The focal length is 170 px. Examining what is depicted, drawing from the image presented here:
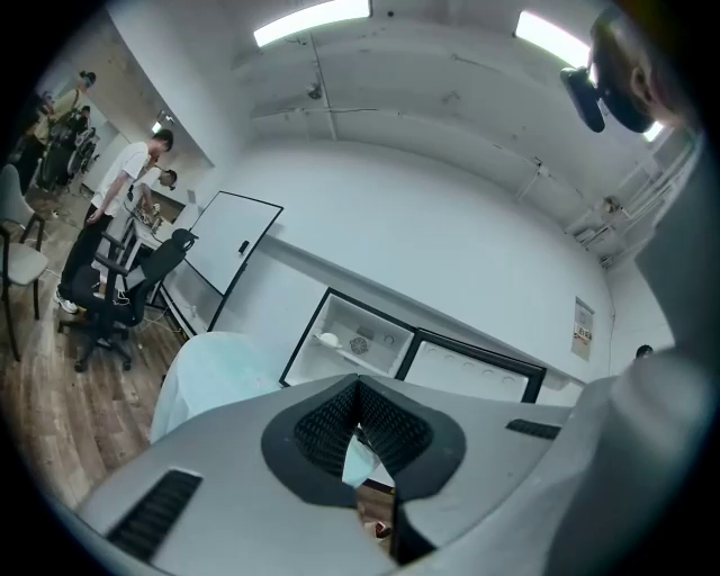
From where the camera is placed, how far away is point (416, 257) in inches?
49.86

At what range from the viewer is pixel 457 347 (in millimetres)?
485

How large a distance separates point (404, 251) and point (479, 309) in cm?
72.7

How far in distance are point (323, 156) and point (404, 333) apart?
7.191 feet

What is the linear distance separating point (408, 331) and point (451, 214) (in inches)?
50.16

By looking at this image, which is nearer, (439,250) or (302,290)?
(439,250)

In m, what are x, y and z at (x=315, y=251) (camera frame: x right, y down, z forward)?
(-0.369, -0.303, 1.355)

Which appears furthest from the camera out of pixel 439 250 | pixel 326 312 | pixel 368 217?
pixel 368 217

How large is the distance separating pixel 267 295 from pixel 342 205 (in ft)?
3.55

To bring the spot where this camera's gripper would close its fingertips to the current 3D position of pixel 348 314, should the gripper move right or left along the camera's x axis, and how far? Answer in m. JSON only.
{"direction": "left", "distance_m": 0.074}

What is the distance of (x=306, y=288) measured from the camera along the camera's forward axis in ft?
4.66

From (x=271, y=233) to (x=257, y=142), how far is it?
93.41 inches

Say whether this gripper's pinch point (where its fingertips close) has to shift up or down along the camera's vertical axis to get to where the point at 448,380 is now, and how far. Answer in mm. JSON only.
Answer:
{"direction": "down", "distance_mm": 230}

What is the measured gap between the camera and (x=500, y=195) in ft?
4.60

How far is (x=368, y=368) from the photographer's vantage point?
2.181 feet

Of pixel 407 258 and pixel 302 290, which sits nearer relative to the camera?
pixel 407 258

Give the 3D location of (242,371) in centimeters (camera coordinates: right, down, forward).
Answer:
(-52.3, 37.2, 62.1)

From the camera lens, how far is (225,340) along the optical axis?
2.478 feet

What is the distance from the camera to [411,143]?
60.82 inches

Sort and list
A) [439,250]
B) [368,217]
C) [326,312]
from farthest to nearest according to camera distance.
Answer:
[368,217] → [439,250] → [326,312]

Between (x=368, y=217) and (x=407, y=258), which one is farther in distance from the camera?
(x=368, y=217)

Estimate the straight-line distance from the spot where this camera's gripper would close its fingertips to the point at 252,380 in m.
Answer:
0.77

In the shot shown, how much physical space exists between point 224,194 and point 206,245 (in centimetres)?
73.8

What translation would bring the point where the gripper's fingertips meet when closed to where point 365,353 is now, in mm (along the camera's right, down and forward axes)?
(15, 282, 722)

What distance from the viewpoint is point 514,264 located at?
1.18 metres

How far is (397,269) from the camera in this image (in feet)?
4.10

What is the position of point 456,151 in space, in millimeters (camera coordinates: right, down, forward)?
(1016, -1457, 1373)
